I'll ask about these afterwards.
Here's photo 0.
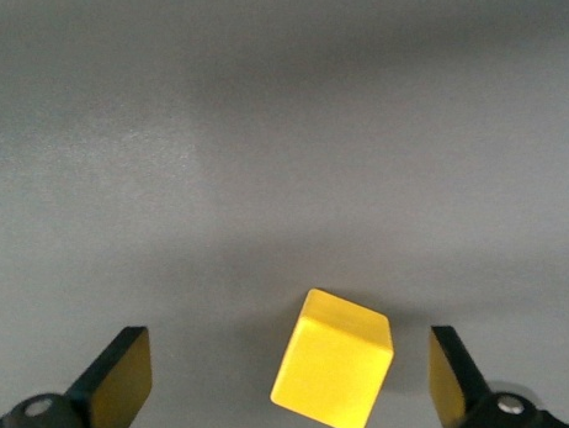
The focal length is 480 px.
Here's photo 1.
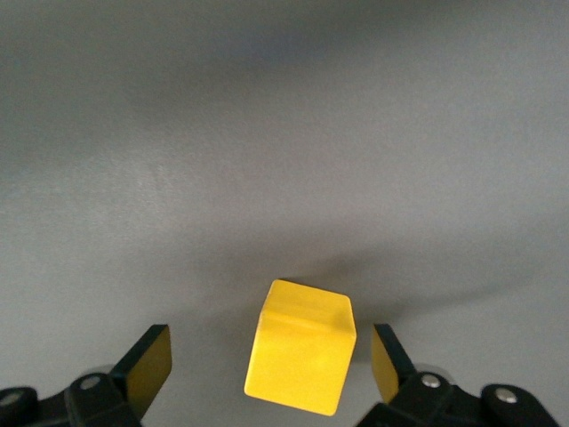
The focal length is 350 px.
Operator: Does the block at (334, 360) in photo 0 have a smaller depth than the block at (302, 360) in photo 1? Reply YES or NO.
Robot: NO.
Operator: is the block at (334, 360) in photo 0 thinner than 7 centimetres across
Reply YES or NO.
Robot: YES.
